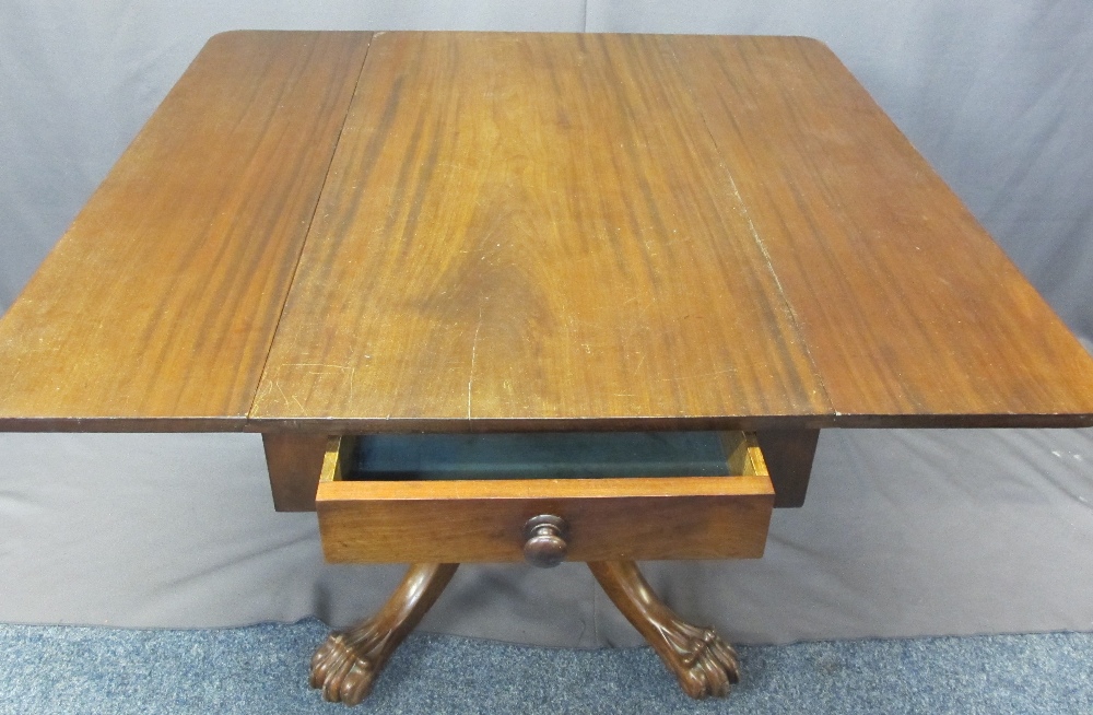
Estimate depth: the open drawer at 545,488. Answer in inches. 51.0 inches
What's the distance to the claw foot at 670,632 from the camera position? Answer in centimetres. 186.5 centimetres
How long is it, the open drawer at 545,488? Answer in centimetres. 41.2 centimetres
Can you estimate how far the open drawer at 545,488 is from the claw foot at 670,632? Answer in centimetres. 63.8 centimetres
